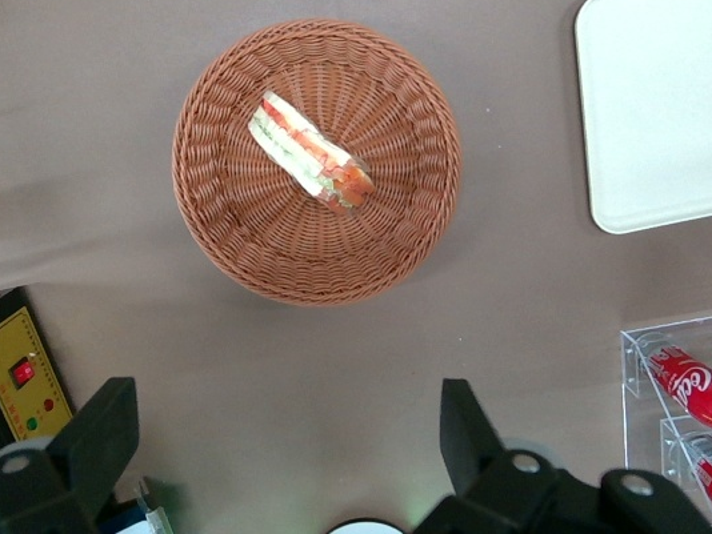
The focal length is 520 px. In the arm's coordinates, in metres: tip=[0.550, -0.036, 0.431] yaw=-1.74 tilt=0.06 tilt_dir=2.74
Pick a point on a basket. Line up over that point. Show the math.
Basket: pixel (228, 216)
Going straight down, the gripper lands at: (323, 183)
Gap right in the image: about -0.106 m
Gap up in the image: about -0.034 m
Image right, in the arm's axes = (cos(yaw), sin(yaw)) = (cos(-1.74), sin(-1.74)) = (-0.168, -0.986)
Image up, in the arm's axes = (-sin(yaw), cos(yaw)) = (0.986, -0.168)
Move = gap right * image right + gap up * image up = -0.106 * (-0.168, -0.986) + (-0.034) * (0.986, -0.168) = (-0.016, 0.110) m
Goal = tip + move = (0.550, -0.036) + (-0.016, 0.110) = (0.534, 0.074) m
Length of the move = sqrt((-0.016)^2 + 0.110^2) = 0.111 m
Lined up before moving (within 0.02 m)? 0.111 >= 0.02, so no
